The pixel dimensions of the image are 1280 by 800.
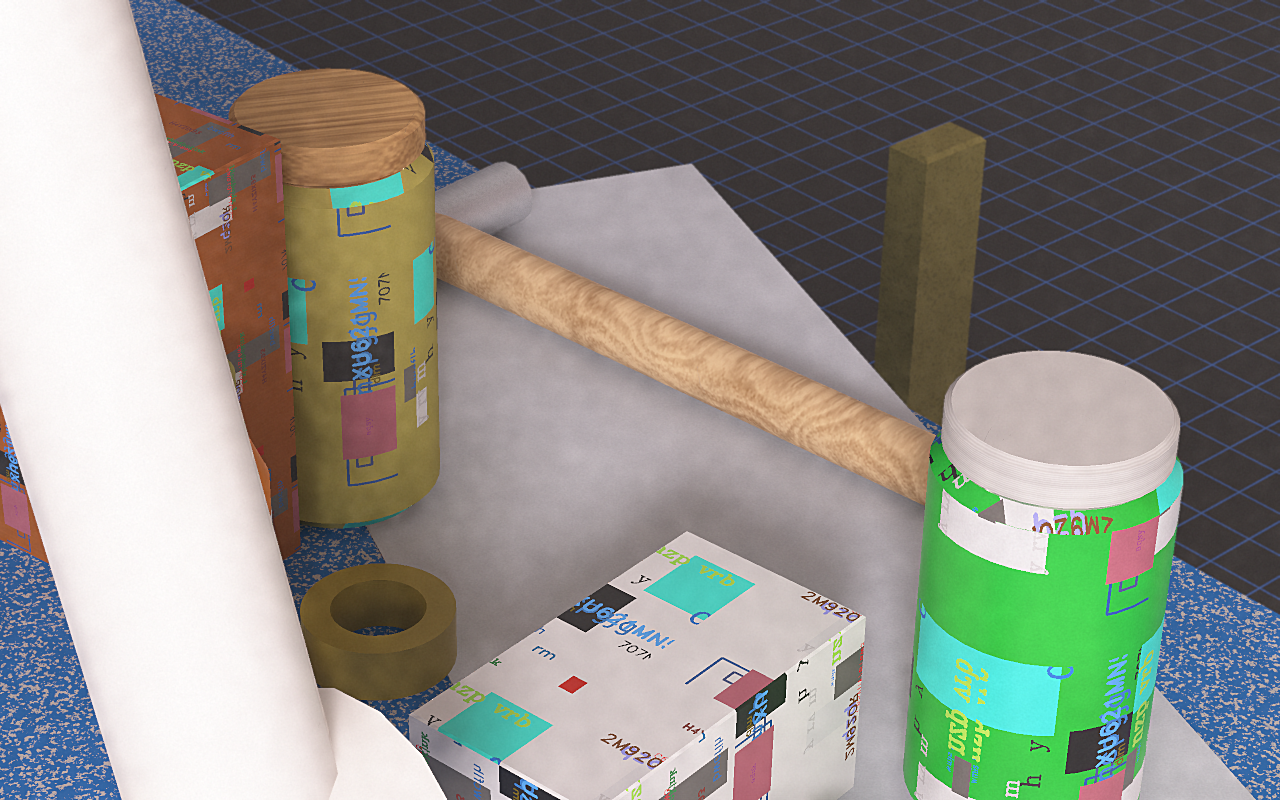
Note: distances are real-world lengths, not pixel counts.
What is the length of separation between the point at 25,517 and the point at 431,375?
15.0cm

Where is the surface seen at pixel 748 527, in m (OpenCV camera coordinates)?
(0.039, 0.046, 1.041)

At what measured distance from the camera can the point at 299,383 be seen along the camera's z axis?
0.998m

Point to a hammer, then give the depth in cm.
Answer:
[663, 339], 110.9 cm

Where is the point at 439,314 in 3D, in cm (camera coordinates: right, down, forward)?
(-8.1, -3.4, 116.8)

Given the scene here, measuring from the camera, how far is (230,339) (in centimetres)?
95.3

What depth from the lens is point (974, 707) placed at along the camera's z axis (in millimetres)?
861

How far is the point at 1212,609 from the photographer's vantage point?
1004mm

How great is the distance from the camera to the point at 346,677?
3.104 feet

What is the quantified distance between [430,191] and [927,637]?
0.245 metres

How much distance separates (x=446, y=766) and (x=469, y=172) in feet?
1.614

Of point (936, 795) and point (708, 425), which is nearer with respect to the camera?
point (936, 795)

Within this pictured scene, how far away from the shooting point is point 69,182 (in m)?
0.575

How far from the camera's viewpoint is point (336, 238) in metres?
0.968

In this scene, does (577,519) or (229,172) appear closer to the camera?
(229,172)

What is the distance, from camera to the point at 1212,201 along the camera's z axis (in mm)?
3254

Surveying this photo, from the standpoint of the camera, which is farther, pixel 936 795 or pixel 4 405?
pixel 936 795

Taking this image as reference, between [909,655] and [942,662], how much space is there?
11.2 centimetres
